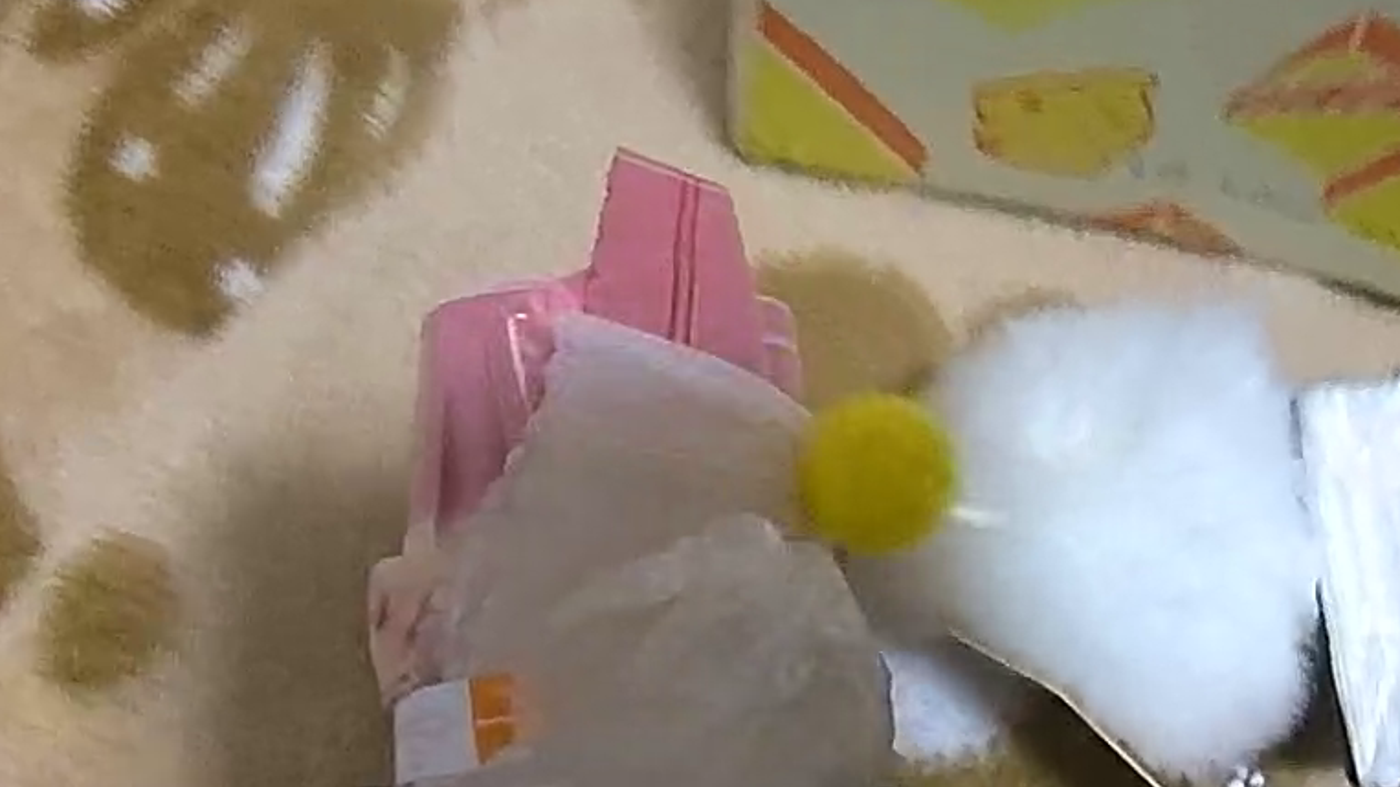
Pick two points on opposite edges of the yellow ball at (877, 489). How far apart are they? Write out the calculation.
Real size ≈ 1.6 cm
Opposite edges: (877, 393), (877, 553)
Apparent size = 553 - 393 = 160 px
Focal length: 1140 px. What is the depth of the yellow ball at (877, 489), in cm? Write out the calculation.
Distance = focal length * real size / apparent size = 1140 * 1.6 / 160 = 11.4 cm
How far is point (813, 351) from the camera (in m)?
0.169
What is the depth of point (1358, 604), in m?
0.104
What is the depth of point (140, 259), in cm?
18.8
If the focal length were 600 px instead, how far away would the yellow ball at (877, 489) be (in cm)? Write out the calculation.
Distance = focal length * real size / apparent size = 600 * 1.6 / 160 = 6.0 cm
